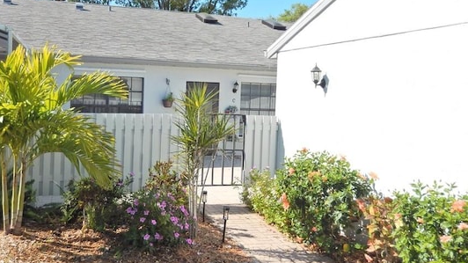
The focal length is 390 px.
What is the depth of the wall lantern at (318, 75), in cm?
599.6
